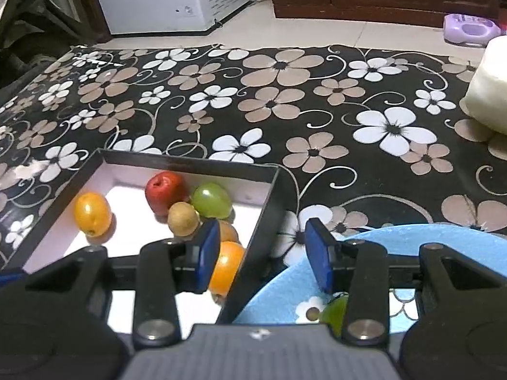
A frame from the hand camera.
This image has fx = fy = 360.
**Checking: how far is the red fruit @ (166, 189) from the orange @ (91, 207), in cm? Roughly is fine. Tell me briefly.**
Around 7 cm, point to point.

**Exceeds 7.8 cm in width: the red fruit @ (166, 189)? Write 1 for yes and 0 for no.**
0

